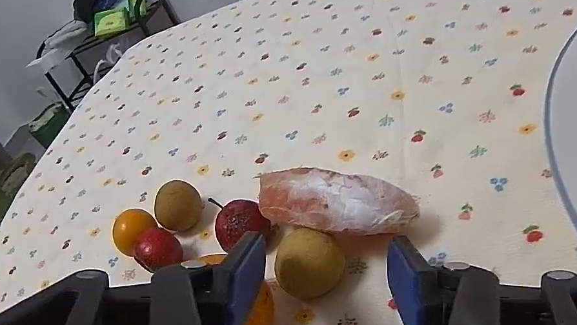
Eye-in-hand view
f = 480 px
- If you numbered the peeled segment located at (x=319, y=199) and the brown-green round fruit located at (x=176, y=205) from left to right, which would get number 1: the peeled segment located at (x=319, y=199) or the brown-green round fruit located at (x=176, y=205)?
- The brown-green round fruit
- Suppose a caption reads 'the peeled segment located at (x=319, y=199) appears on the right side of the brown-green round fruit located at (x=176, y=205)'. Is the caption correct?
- Yes
